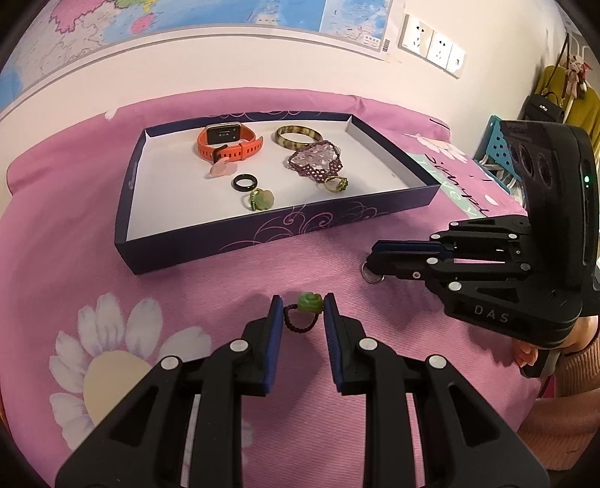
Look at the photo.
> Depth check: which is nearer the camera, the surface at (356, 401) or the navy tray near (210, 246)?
the surface at (356, 401)
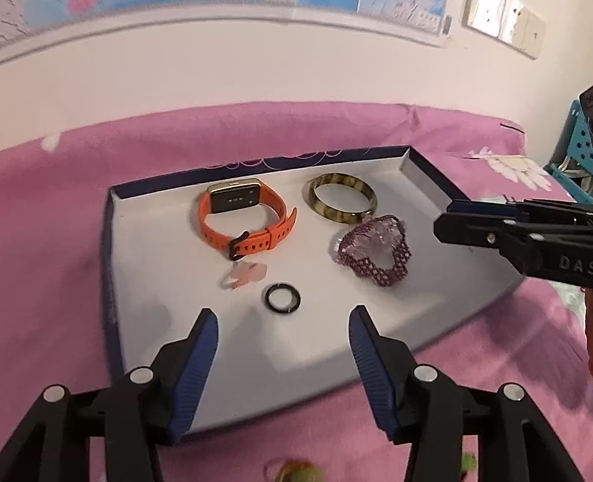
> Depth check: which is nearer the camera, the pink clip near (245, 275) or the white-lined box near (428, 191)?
the pink clip
